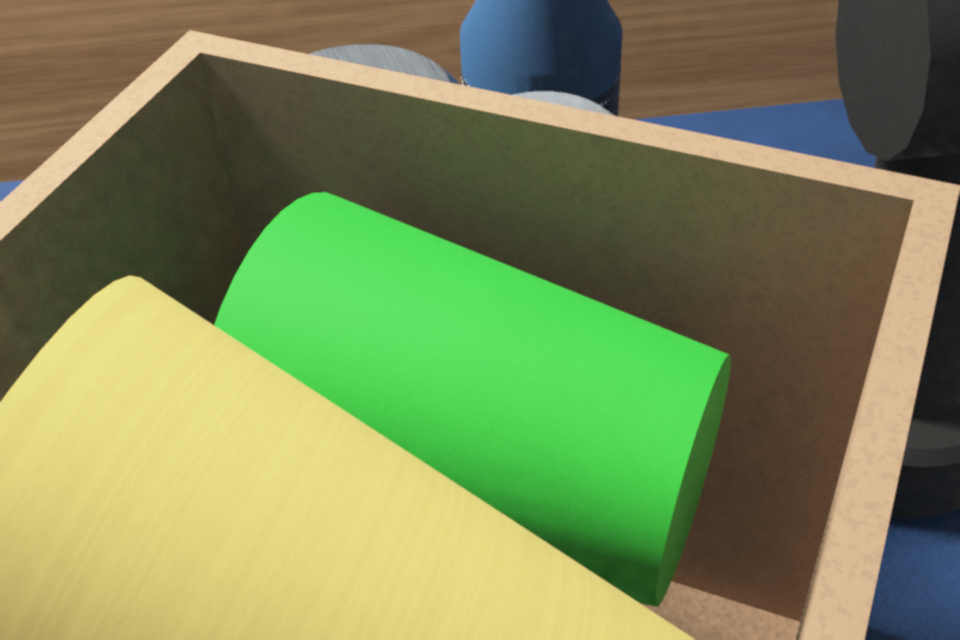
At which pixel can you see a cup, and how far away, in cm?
(493, 381), 24.8 cm

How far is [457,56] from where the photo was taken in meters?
0.903

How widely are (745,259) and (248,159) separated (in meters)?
0.140

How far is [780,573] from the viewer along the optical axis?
1.214 feet

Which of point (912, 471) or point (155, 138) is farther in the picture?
point (912, 471)

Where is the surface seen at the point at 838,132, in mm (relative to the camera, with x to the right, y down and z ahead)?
(169, -88, 575)

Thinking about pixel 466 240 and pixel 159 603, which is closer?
pixel 159 603

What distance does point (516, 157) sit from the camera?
0.303 metres

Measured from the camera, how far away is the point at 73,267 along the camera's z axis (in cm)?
29.3

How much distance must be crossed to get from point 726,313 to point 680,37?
64.8 cm

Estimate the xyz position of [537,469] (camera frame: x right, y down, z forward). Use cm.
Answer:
(1.2, 3.0, 24.5)

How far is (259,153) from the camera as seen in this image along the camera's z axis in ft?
1.107

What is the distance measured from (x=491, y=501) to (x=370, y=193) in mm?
113

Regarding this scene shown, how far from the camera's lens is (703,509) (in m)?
0.364

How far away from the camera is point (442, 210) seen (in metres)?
0.325

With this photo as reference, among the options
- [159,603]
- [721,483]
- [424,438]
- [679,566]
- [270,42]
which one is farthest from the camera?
[270,42]

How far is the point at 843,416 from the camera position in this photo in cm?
31.7

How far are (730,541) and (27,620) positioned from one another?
0.255 meters
